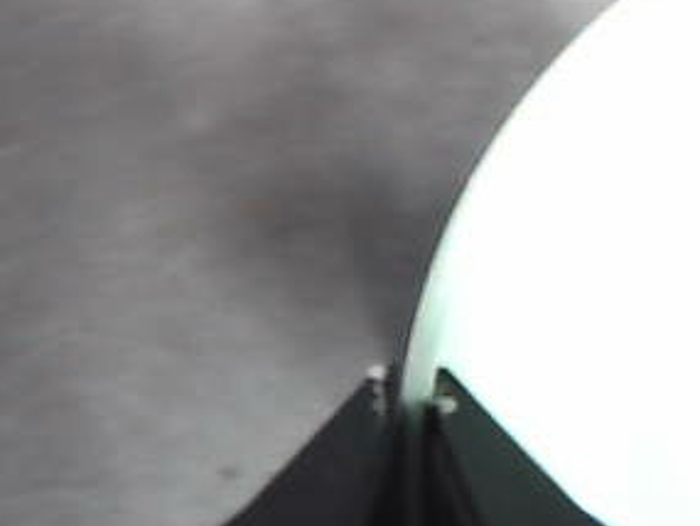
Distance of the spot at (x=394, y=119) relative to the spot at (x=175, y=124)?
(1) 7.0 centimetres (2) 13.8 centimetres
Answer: 1
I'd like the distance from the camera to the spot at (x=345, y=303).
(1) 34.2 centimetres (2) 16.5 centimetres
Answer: 1
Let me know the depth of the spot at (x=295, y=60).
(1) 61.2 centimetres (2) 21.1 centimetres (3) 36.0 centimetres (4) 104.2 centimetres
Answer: 3
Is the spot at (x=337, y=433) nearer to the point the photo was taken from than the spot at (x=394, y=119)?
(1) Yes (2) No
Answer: 1
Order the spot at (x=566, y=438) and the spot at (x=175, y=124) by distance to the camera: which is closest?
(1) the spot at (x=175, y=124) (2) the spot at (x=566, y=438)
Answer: 2
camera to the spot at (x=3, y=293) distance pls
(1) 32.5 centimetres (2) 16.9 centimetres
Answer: 1
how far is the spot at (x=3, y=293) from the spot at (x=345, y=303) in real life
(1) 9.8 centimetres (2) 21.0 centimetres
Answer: 1
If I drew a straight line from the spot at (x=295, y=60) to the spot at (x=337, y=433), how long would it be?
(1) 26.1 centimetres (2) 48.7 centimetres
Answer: 1
